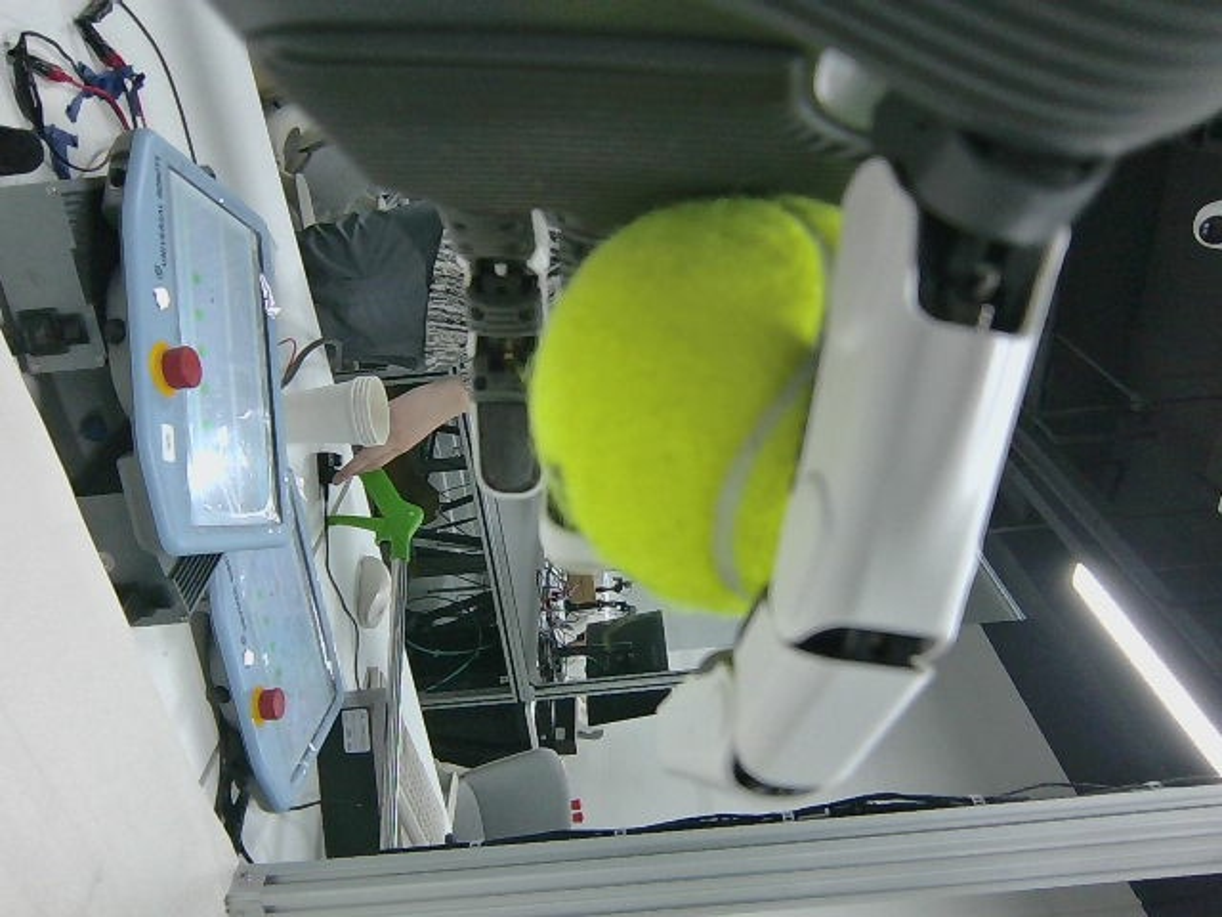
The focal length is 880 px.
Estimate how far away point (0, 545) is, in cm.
44.9
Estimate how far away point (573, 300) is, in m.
0.10
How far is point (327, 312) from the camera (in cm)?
115.0
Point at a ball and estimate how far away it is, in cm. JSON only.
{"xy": [667, 402], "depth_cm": 10.0}
